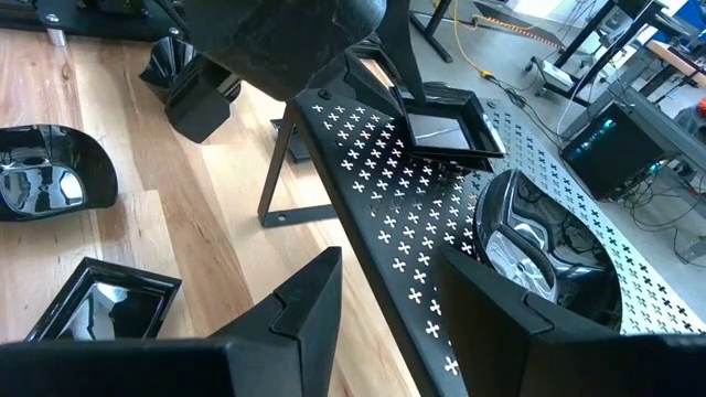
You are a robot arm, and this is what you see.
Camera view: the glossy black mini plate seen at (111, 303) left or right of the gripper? left
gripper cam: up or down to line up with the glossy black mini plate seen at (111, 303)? down
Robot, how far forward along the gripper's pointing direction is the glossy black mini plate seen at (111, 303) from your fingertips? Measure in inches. 3.5
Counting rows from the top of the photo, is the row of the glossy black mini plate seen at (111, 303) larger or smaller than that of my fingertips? larger
